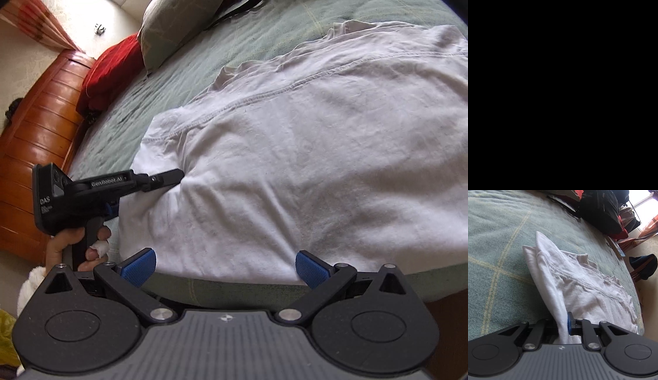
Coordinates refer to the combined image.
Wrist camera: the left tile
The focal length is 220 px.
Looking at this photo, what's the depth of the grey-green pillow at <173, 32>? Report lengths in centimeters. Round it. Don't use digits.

Fifty-three centimetres.

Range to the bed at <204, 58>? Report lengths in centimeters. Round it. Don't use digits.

Thirty-nine centimetres.

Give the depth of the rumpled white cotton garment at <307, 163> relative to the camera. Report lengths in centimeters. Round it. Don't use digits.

Fifteen centimetres.

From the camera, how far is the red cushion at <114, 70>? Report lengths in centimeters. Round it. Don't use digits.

Seventy-seven centimetres.

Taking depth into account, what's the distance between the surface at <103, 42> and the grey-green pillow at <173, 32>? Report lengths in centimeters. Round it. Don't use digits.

One hundred sixty-three centimetres.

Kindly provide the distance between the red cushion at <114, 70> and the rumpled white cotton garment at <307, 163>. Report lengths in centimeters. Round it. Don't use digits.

One hundred one centimetres.

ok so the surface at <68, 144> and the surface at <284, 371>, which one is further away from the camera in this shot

The surface at <68, 144>.

